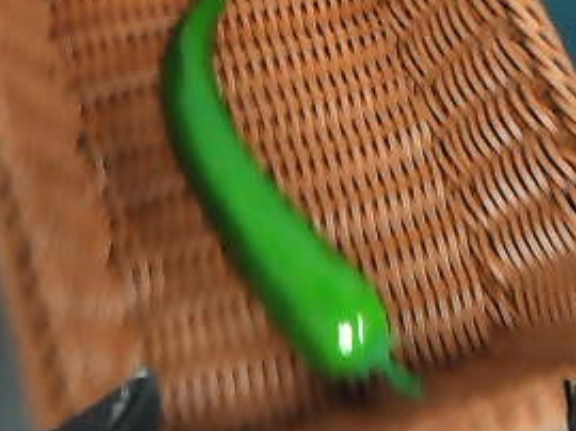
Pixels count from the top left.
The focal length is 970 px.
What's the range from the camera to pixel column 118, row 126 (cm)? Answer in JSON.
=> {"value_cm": 35.0}
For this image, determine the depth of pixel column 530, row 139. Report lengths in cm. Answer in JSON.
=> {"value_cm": 33.1}
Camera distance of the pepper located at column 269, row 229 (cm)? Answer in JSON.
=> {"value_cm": 31.0}
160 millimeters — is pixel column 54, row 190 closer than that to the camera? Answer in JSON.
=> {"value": false}
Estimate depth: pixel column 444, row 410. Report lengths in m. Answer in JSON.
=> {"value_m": 0.282}
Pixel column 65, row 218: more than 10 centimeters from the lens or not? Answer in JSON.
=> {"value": true}
